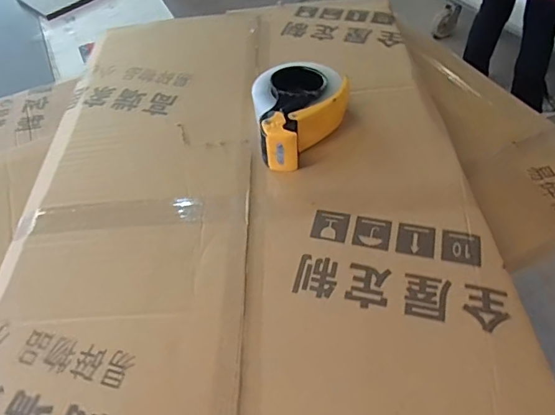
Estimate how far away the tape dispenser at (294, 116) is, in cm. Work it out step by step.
Endpoints: (294, 61), (294, 170)
True span ≈ 14.9 cm
Apparent span = 170 − 61 = 109 px
Focal length ≈ 460 px
Distance from the camera = focal length × true span ÷ apparent span = 460 × 14.9 ÷ 109 = 62.9 cm
